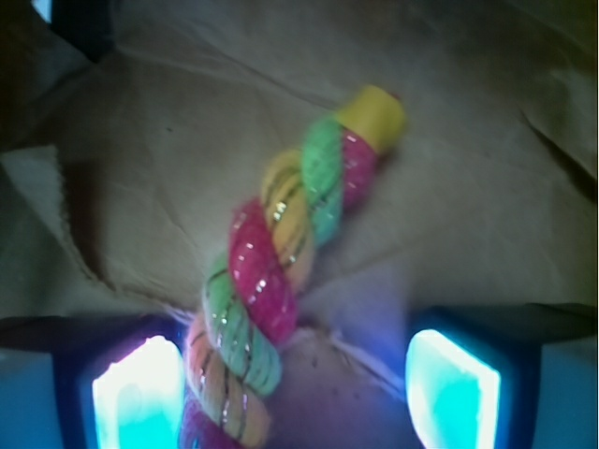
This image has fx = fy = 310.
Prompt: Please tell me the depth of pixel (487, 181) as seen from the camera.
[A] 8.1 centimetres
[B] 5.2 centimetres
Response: [A]

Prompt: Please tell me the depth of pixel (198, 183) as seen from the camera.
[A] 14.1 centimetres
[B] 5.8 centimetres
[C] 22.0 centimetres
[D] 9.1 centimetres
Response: [D]

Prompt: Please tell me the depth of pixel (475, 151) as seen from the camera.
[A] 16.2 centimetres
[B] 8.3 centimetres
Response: [B]

